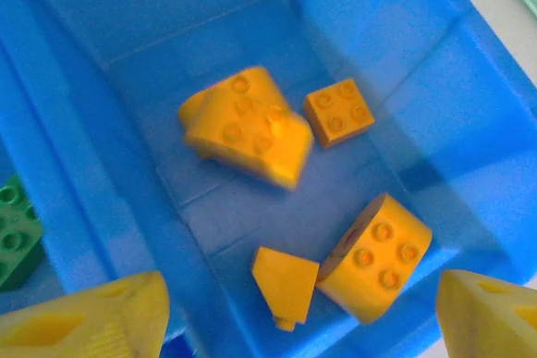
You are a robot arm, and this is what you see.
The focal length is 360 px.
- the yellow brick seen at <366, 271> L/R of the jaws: right
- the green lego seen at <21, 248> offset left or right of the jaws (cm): left 13.5
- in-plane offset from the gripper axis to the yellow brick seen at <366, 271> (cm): right 3.2 and down 5.6
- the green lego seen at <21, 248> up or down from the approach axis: down
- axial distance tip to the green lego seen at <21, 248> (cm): 6.7
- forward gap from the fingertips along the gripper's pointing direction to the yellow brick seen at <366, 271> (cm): 6.6
